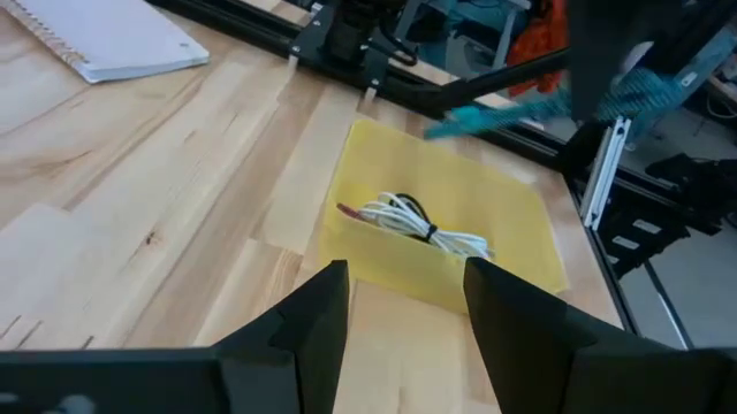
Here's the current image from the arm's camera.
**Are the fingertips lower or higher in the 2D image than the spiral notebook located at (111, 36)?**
Lower

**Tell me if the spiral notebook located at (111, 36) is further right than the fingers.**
No

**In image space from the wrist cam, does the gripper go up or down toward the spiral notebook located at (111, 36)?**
up

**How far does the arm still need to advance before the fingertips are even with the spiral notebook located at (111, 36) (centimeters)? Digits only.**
30.8

